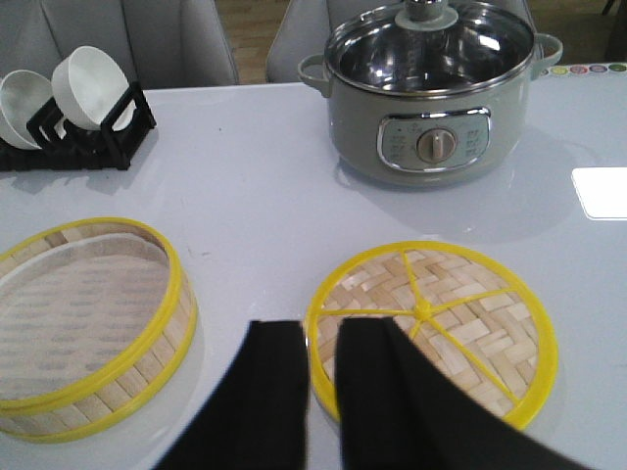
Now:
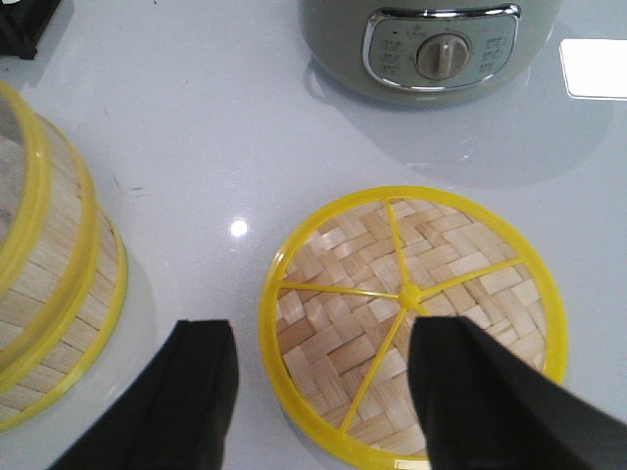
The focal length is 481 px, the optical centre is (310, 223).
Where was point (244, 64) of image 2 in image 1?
[287, 166]
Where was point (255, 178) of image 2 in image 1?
[297, 243]
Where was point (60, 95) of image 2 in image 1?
[147, 193]
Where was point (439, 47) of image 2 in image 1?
[432, 138]
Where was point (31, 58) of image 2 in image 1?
[126, 169]
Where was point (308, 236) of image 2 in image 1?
[340, 277]
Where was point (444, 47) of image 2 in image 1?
[436, 138]
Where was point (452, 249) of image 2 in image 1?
[455, 280]
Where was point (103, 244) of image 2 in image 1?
[183, 283]
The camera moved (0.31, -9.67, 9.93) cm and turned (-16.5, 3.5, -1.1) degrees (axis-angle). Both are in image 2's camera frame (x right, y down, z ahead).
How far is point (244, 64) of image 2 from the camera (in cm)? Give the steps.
Same point in image 1: (287, 166)
Lens distortion: small
Without the rotation = (287, 166) rotated by (16.5, -3.5, 1.1) degrees = (257, 15)
Shift in y = 15 - 64 = -49 px
Pixels from centre = 15 - 223 = -208 px
Depth = (focal length * move down - pixels from centre * move ahead) / shift = (481 * (-9.67) - (-208) * 9.93) / (-49) = (-4651.27 - (-2065.44)) / (-49) = -2585.83 / (-49) = 52.8 cm
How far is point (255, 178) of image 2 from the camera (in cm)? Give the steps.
Same point in image 1: (297, 243)
Lens distortion: small
Without the rotation = (297, 243) rotated by (16.5, -3.5, 1.1) degrees = (267, 101)
Shift in y = 101 - 178 = -77 px
Pixels from centre = 101 - 223 = -122 px
Depth = (focal length * move down - pixels from centre * move ahead) / shift = (481 * (-9.67) - (-122) * 9.93) / (-77) = (-4651.27 - (-1211.46)) / (-77) = -3439.81 / (-77) = 44.7 cm
